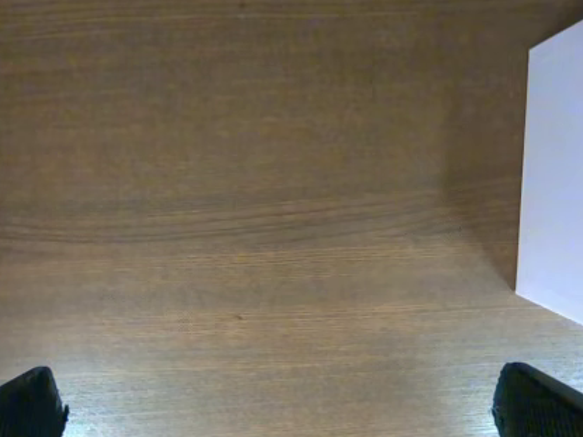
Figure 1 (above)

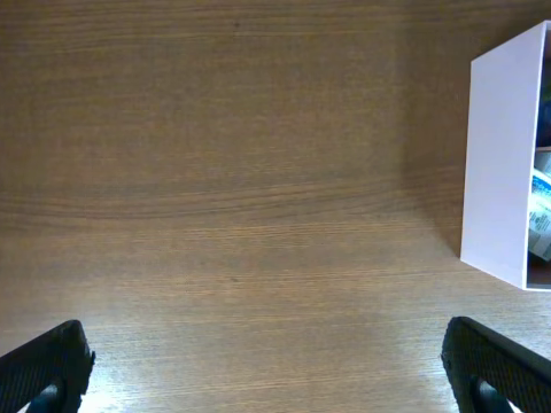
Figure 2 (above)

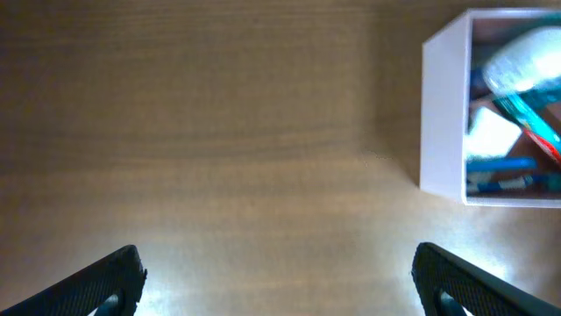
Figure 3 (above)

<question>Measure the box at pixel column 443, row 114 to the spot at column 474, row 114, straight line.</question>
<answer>I get 2.5in.</answer>
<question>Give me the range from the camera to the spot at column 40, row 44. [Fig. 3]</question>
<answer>It's about 15.1in away.</answer>
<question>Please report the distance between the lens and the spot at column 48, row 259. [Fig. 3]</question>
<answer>Estimated at 15.4in.</answer>
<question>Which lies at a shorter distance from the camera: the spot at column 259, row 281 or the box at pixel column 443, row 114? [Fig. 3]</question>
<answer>Should be the box at pixel column 443, row 114.</answer>
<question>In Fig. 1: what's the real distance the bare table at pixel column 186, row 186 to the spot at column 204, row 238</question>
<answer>Estimated: 1.7in.</answer>
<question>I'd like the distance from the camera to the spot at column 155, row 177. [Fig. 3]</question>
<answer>That's 15.1in.</answer>
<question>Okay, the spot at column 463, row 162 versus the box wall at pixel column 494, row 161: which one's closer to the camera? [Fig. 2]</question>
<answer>The box wall at pixel column 494, row 161 is closest.</answer>
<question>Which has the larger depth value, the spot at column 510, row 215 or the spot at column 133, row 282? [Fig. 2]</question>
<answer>It's the spot at column 133, row 282.</answer>
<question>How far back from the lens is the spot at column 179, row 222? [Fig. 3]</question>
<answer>The camera is 15.1in from the spot at column 179, row 222.</answer>
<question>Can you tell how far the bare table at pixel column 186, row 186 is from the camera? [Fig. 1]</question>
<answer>I'd estimate 14.1in.</answer>
